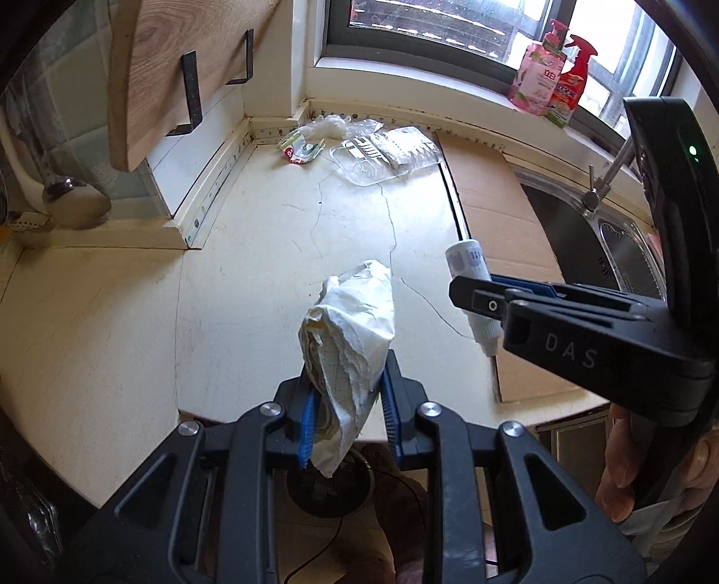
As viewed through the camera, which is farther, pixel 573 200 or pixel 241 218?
pixel 573 200

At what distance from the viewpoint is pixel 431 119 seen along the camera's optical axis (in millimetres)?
512

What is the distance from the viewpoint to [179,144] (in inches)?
10.36

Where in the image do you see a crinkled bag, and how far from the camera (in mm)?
(330, 126), 428 mm

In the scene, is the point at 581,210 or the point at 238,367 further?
the point at 581,210

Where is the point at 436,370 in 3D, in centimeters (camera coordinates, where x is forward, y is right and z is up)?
(26.7, 8.5, -8.8)

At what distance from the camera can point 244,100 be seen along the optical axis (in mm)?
391

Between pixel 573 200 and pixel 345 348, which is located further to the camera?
pixel 573 200

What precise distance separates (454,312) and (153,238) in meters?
0.38

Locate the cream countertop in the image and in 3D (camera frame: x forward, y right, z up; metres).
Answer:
[252,252], at (0.315, -0.121, 0.039)

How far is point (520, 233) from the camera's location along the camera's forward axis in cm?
39.2

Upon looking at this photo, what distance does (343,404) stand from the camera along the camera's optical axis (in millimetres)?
98

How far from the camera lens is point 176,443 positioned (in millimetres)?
61

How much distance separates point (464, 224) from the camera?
0.38 m

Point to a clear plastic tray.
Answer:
(387, 157)

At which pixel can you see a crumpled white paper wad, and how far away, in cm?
(348, 333), 9.6 cm

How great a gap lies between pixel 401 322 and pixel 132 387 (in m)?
0.30

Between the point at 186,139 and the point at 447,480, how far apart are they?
15.79 inches

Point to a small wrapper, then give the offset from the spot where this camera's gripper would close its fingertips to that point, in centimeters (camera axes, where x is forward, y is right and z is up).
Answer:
(299,151), offset (28.9, -9.0, 25.8)

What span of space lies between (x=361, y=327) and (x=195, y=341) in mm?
226

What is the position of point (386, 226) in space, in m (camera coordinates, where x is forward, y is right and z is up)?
(0.362, 0.044, 0.078)

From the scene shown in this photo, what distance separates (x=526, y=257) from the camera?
1.198 ft
